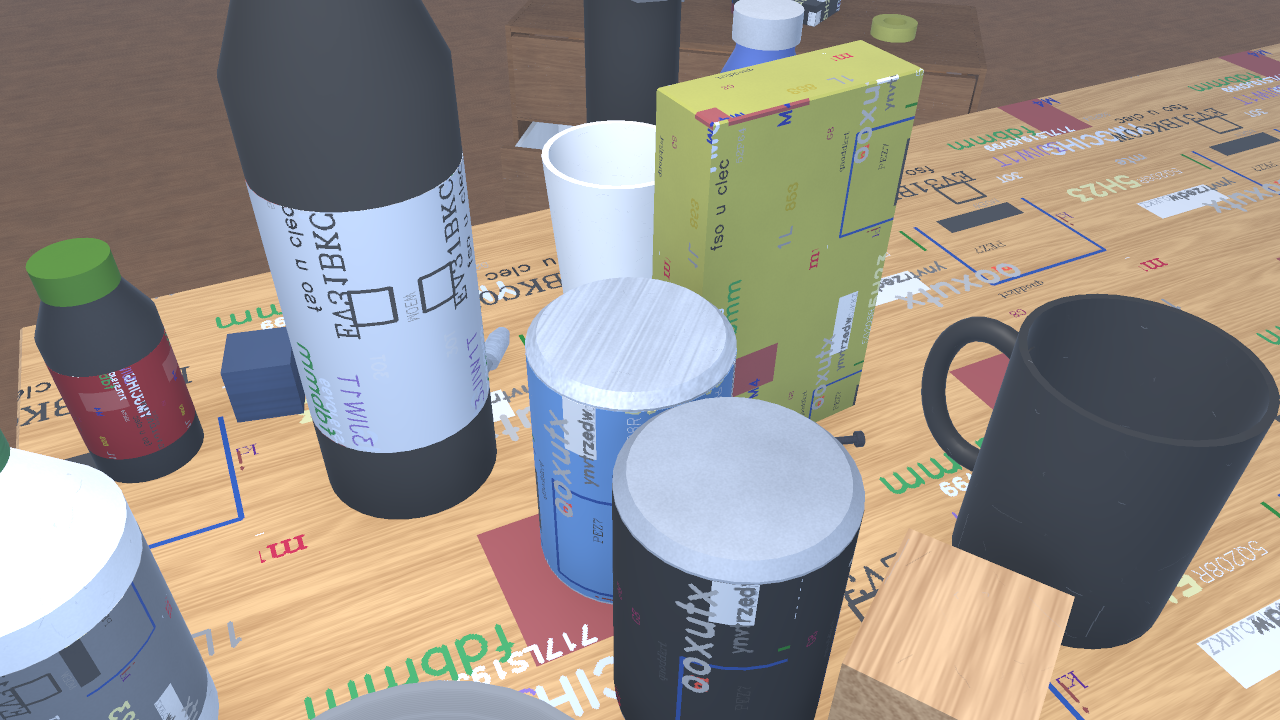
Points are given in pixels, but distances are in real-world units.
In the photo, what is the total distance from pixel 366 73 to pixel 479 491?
19.5cm

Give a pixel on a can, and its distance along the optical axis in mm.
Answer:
(729, 561), 250 mm

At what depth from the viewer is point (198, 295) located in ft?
1.740

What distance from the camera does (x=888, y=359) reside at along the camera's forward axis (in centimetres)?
49.3

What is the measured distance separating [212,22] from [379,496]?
3.427m

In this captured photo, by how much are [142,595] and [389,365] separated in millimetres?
113

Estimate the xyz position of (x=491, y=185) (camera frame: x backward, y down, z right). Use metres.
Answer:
(-2.394, -0.443, -0.377)

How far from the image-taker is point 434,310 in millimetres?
348

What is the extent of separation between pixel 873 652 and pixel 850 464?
0.224 ft

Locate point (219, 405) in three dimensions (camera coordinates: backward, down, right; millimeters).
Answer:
(-459, 22, -205)

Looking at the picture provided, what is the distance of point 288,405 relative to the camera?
45.0 cm

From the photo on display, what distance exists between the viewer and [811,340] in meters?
0.414

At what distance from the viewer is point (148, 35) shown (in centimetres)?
317.6

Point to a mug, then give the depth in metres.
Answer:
[1095,473], 0.308 metres

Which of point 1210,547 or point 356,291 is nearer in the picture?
point 356,291

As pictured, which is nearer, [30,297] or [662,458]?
[662,458]

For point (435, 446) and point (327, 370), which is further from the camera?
point (435, 446)

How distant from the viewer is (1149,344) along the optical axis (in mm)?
358

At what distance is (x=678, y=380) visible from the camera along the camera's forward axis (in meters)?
0.307
